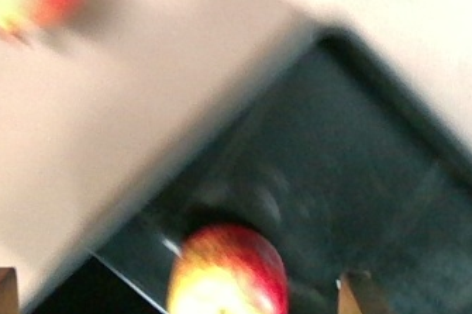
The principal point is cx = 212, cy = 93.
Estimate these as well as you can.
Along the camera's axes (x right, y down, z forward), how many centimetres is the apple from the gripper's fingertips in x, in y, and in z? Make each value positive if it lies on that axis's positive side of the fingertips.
[1.9, 4.5, 12.8]
